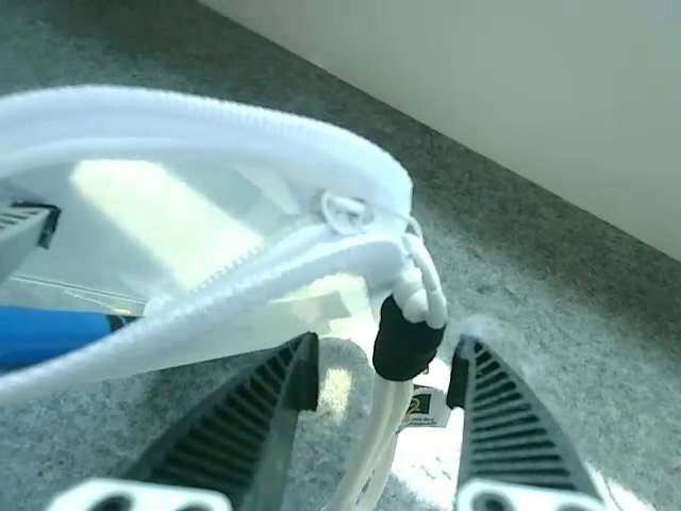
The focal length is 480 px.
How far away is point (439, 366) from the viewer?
0.291 meters

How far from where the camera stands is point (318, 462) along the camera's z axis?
247 millimetres

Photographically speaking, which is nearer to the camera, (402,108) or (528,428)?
(528,428)

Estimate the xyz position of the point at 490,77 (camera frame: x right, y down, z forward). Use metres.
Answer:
(0.111, -0.145, 0.392)

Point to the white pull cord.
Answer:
(374, 458)

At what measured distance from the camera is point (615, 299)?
344 millimetres

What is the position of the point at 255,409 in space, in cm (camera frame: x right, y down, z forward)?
(-2.0, 3.2, 10.0)

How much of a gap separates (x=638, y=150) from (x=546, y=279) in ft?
0.387

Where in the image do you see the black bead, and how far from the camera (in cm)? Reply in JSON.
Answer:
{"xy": [404, 331], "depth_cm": 13.8}

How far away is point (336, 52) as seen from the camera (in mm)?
469

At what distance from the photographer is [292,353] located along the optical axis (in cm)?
12.1

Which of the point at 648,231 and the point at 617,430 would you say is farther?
the point at 648,231

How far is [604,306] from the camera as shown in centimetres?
33.9

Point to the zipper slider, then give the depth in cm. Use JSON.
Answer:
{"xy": [342, 210], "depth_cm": 12.3}

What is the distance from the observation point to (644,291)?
0.353 m

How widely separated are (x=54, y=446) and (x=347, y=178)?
215mm

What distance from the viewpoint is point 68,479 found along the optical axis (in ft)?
0.743

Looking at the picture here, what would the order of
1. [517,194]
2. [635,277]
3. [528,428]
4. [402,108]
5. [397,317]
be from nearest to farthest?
[528,428], [397,317], [635,277], [517,194], [402,108]

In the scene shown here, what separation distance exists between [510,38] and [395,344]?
31.2 cm

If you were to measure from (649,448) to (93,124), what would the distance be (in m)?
0.316
